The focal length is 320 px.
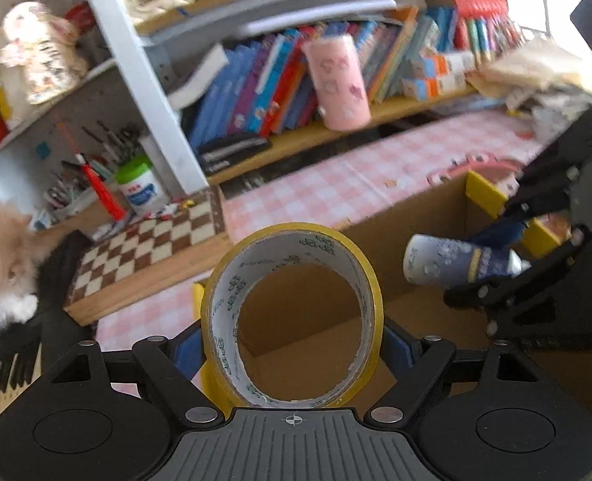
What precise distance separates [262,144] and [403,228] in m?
0.375

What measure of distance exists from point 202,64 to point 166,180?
22.7 centimetres

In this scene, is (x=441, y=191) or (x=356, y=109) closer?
(x=441, y=191)

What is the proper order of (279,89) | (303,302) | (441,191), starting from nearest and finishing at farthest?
(441,191)
(303,302)
(279,89)

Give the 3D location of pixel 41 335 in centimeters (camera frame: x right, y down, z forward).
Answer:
(-39.3, 14.5, 35.3)

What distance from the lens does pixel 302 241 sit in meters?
0.137

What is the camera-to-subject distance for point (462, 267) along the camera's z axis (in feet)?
0.547

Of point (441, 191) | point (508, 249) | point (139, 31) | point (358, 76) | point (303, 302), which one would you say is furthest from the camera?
point (358, 76)

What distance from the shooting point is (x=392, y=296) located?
0.946 ft

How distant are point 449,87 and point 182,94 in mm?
520

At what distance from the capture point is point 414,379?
0.232 ft

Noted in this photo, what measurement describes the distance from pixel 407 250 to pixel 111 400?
0.178m

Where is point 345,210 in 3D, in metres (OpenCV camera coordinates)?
(0.067, -0.041, 0.422)

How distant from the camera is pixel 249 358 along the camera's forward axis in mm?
274

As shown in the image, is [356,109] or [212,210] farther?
[356,109]

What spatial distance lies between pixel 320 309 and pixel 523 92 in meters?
0.590

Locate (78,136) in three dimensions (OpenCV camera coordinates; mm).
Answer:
(-517, -250, 592)

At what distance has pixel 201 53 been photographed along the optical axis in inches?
22.96

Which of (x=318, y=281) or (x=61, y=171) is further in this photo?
(x=61, y=171)

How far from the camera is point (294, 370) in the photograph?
0.884ft

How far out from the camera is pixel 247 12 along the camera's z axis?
521mm

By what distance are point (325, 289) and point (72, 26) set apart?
556 millimetres

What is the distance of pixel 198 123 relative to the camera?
52.3 cm
